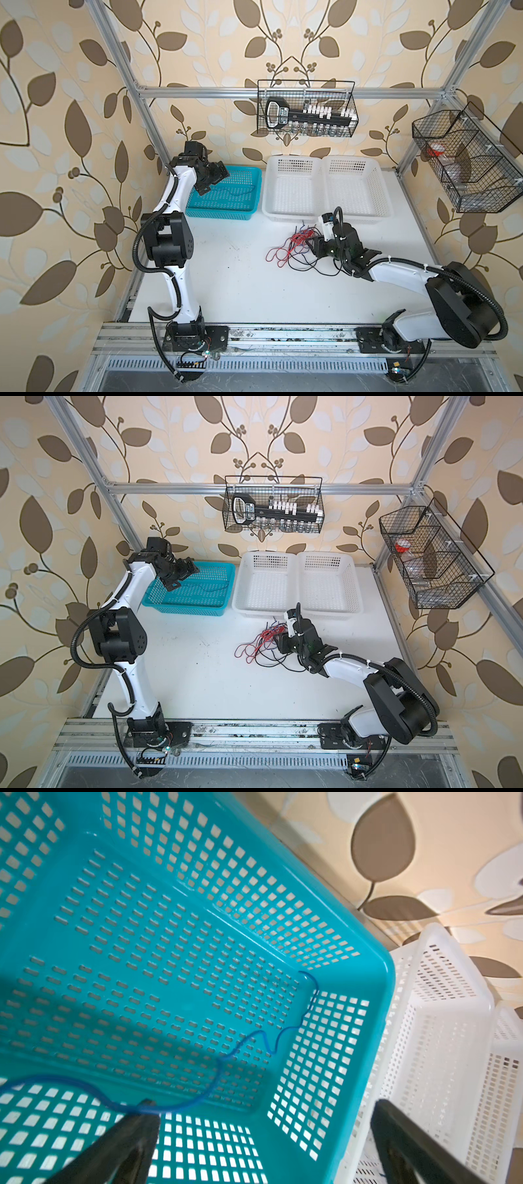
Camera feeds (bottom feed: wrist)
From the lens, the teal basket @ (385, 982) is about 23 centimeters away.
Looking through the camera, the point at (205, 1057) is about 25 centimeters away.
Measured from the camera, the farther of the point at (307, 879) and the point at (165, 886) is the point at (165, 886).
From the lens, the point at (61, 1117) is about 16 centimeters away.
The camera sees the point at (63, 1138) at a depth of 15 centimeters.
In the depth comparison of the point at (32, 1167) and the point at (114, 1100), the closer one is the point at (32, 1167).
